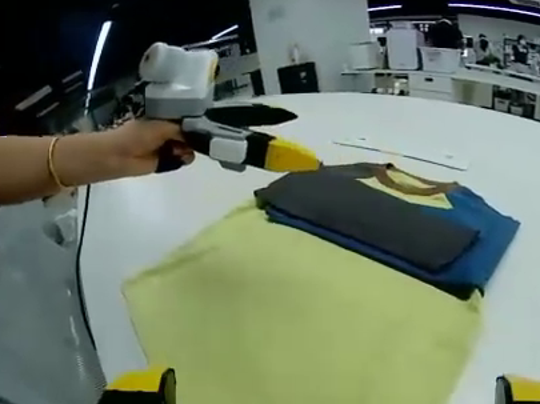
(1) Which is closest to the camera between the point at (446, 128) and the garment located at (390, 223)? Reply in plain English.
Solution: Should be the garment located at (390, 223).
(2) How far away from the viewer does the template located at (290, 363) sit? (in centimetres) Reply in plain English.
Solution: 19.4 cm, roughly.
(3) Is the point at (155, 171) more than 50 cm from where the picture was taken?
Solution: nope
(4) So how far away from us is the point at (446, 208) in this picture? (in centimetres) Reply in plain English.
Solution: Estimated at 30.6 cm.
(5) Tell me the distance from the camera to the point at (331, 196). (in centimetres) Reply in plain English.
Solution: That's 37.1 cm.
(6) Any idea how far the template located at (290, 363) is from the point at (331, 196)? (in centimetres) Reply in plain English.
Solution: roughly 23.2 cm
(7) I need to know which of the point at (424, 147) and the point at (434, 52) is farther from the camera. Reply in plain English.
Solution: It's the point at (434, 52).
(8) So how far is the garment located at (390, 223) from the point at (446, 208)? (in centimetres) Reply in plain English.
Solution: Around 8.8 cm.
